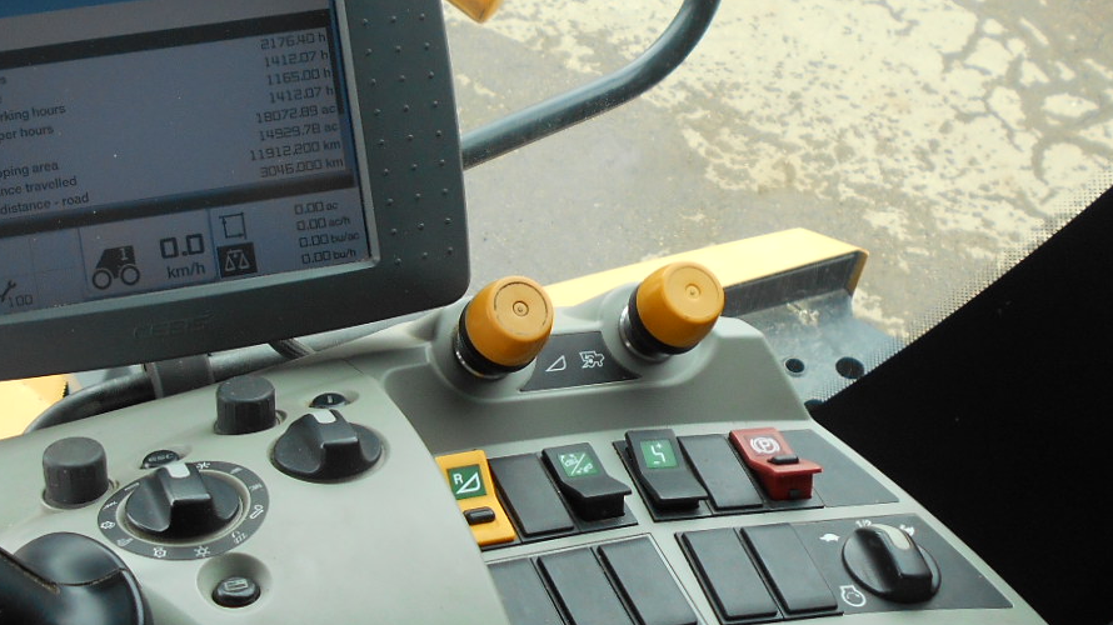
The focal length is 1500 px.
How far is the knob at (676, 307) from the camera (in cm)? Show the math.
Opposite edges: (628, 307), (724, 307)
Real size: about 3.9 cm
Size in pixels = 724 - 628 = 96 px
Distance from the camera = focal length * real size / size in pixels = 1500 * 3.9 / 96 = 60.9 cm
